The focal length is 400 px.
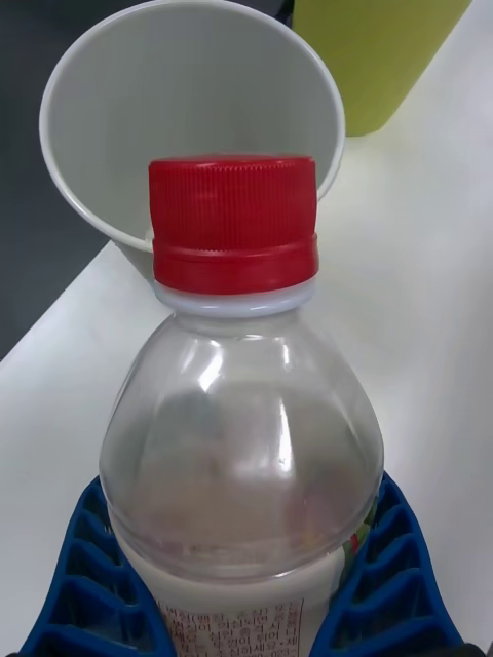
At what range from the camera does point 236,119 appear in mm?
387

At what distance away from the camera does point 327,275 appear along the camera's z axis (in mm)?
498

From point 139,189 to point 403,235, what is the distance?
0.33 metres

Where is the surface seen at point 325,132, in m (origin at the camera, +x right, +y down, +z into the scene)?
(0.059, -0.147, 0.298)

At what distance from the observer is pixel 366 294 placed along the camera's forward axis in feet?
1.62

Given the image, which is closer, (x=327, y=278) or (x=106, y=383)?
(x=106, y=383)

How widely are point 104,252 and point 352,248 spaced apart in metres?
0.31

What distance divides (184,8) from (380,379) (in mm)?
400

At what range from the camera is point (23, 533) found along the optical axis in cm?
40.9

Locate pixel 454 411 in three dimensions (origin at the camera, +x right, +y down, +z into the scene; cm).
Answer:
(24.3, 9.4, 46.7)

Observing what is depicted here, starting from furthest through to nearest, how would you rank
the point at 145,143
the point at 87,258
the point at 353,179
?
the point at 353,179 > the point at 87,258 > the point at 145,143

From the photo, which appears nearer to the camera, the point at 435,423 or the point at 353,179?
the point at 435,423

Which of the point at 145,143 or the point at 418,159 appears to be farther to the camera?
the point at 418,159

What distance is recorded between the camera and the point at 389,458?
0.45 meters

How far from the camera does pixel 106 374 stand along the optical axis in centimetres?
45.2

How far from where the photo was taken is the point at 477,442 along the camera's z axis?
0.46 meters

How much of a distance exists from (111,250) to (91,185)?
0.16 metres

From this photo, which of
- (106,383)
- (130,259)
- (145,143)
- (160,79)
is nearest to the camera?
(130,259)

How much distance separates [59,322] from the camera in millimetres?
463

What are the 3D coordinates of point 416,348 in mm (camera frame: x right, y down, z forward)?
(205, 21, 482)

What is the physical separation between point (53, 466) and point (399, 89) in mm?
581

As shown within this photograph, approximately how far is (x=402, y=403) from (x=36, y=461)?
40.9 centimetres

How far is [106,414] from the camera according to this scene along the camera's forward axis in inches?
17.38
